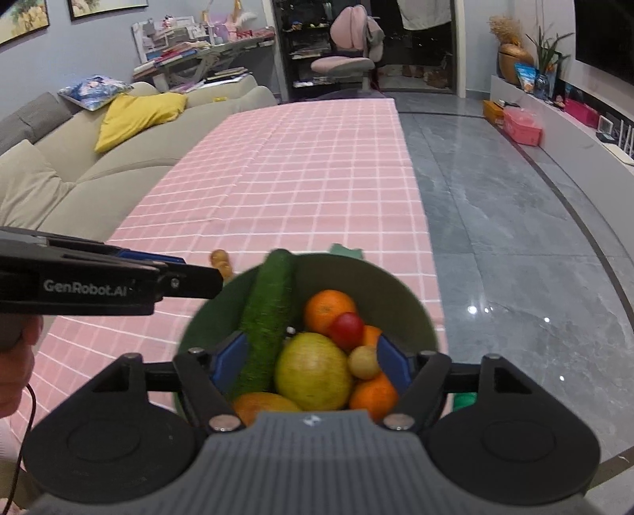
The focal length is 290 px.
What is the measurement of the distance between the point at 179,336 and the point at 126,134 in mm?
1238

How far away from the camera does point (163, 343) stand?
1.027ft

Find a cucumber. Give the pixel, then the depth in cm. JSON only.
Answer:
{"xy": [268, 313], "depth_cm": 23.0}

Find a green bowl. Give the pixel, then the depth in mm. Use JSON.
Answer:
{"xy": [416, 313], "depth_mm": 214}

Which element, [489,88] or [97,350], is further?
[489,88]

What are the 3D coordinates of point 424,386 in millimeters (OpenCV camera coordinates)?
(32, 34, 76)

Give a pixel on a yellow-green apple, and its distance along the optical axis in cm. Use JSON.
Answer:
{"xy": [313, 370], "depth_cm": 20.9}

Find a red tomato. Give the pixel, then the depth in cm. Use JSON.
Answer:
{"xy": [348, 326], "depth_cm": 22.8}

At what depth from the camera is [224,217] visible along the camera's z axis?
1.573 feet

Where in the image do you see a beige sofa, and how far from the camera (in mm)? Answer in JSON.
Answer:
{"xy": [79, 166], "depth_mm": 976}

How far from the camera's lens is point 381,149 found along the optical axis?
0.58m

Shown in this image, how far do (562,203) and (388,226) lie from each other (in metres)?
1.24

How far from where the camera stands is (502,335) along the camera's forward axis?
673mm

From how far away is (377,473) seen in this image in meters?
0.04

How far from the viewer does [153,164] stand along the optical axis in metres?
0.82

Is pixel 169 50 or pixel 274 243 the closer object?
pixel 274 243

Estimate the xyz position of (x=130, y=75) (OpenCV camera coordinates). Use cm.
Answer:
(-127.5, -133.0, 144.8)

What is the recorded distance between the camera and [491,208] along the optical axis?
104.0 centimetres

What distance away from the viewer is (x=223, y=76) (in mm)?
1415

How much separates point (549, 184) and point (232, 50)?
2153 millimetres

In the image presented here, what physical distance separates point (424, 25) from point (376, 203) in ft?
10.79

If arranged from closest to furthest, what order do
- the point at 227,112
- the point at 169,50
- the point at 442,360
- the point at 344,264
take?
the point at 442,360 < the point at 344,264 < the point at 227,112 < the point at 169,50
